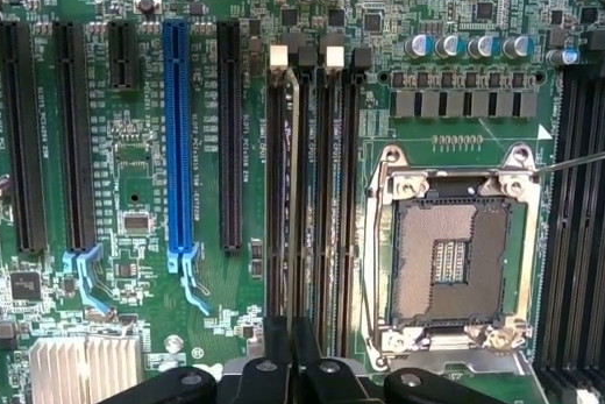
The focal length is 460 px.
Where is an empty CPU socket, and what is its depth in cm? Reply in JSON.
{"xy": [455, 257], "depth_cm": 19.9}
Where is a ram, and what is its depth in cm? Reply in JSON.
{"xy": [294, 181], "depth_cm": 18.8}
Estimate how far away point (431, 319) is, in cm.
20.2
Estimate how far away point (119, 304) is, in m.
0.197
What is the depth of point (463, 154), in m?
0.193
